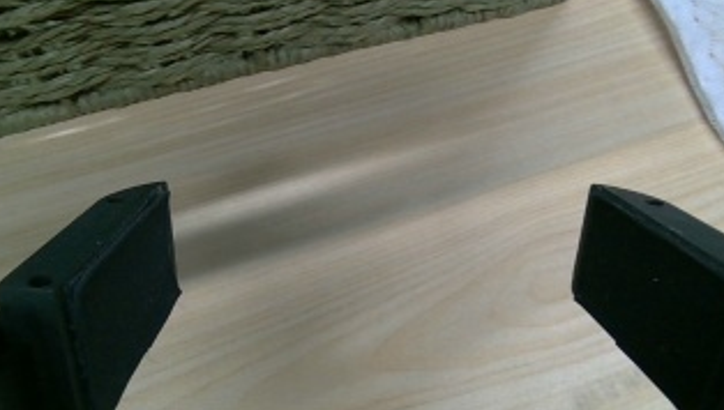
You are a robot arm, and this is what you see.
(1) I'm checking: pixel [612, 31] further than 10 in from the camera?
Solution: no
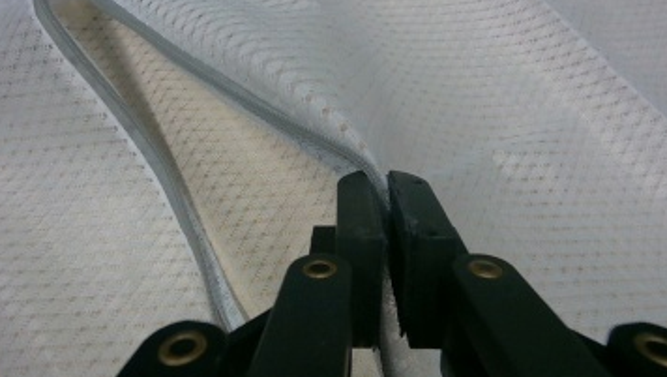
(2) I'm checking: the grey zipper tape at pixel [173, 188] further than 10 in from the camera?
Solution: no
